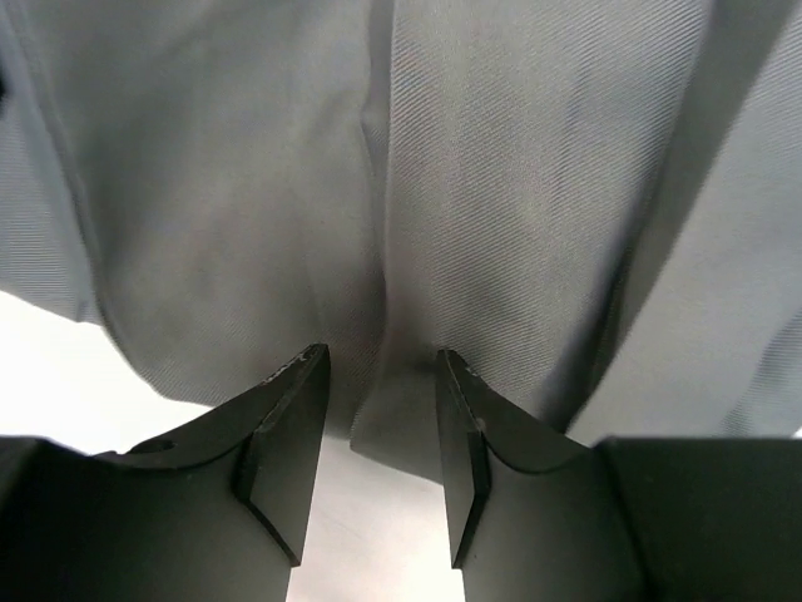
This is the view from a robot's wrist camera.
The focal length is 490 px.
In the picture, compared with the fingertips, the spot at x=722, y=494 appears lower.
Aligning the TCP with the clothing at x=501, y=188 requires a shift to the right.
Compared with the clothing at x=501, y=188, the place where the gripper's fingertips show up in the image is lower.
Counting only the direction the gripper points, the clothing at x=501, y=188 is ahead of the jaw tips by 25 millimeters.
